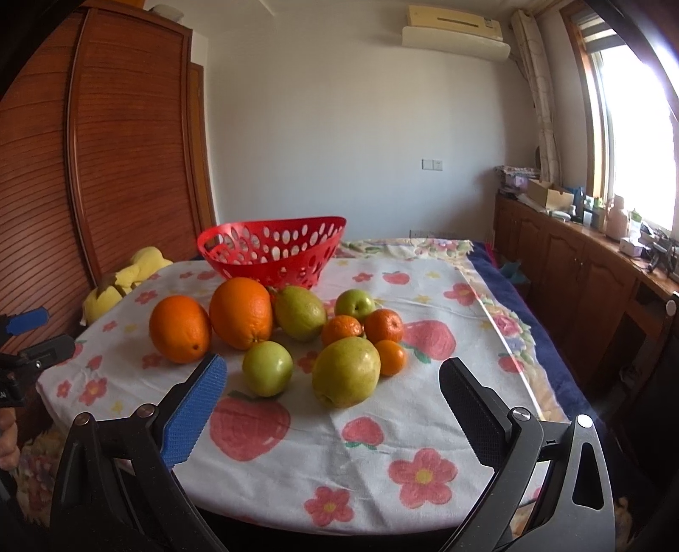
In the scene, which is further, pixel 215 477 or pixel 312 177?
pixel 312 177

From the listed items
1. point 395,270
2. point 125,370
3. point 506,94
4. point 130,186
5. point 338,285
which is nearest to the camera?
point 125,370

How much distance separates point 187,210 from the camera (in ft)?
3.895

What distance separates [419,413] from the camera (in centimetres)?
20.5

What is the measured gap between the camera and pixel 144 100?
0.708 metres

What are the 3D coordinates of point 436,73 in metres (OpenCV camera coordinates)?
(0.830, -1.634, 1.458)

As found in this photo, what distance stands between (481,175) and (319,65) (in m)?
1.600

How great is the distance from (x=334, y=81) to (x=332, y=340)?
2.136 meters

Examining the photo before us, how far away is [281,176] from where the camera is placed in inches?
81.48

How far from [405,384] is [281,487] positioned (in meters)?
0.153

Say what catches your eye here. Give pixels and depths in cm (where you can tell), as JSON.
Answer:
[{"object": "white wall-mounted air conditioner", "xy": [456, 31]}, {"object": "perforated red plastic basket", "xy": [271, 251], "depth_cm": 51.2}]

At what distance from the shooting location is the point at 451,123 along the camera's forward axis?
5.377 ft

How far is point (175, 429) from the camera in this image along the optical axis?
6.2cm

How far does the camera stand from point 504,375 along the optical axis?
22.3 cm

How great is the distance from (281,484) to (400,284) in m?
0.349

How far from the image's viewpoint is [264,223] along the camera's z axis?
51.5cm

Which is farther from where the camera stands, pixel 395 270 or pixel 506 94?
pixel 506 94

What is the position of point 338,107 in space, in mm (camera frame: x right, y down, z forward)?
(52, -1366, 1738)
